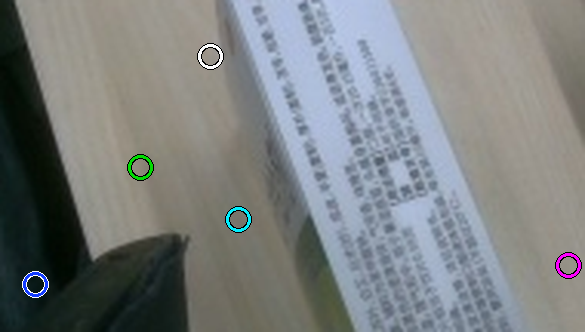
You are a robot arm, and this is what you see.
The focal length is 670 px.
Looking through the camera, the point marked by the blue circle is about 0.287 m away.
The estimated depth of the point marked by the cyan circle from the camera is 0.205 m.
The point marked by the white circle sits 0.219 m from the camera.
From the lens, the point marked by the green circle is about 0.208 m away.
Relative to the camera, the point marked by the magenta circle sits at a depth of 0.202 m.
